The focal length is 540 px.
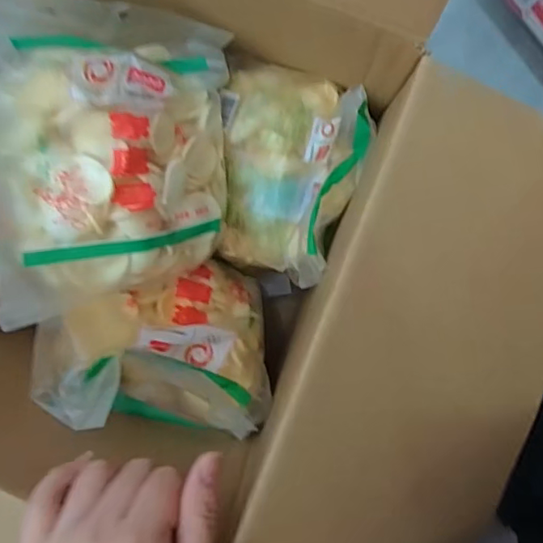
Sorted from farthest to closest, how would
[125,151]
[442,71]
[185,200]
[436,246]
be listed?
[185,200], [125,151], [436,246], [442,71]

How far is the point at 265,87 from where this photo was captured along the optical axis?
1.530 ft

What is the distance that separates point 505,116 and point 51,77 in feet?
1.02

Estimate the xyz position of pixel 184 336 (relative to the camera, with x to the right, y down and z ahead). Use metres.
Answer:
(-0.066, 0.047, 0.441)

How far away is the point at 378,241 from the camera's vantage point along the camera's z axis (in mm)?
295

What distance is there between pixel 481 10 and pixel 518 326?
1.407ft

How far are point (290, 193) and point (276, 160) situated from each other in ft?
0.11

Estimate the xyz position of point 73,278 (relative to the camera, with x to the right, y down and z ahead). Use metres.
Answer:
(-0.147, 0.002, 0.425)

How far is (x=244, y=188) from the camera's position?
0.48 metres

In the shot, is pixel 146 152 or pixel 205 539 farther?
pixel 146 152

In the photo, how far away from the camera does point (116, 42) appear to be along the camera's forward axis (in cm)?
40.2

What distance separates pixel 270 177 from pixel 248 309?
12.9cm

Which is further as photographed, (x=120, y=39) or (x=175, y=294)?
(x=175, y=294)

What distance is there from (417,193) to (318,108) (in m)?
0.20

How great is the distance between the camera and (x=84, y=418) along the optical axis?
40.3 cm

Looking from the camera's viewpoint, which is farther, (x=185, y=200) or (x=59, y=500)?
(x=185, y=200)

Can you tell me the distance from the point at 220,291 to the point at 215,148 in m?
0.14

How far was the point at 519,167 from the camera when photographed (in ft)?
0.98

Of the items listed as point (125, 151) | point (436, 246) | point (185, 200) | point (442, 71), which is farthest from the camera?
point (185, 200)

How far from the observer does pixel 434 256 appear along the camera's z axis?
1.005 ft

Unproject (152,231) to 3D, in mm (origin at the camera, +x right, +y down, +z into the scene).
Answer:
(-90, -33, 424)

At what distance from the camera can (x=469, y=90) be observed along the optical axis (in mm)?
282

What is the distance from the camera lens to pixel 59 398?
0.41 metres
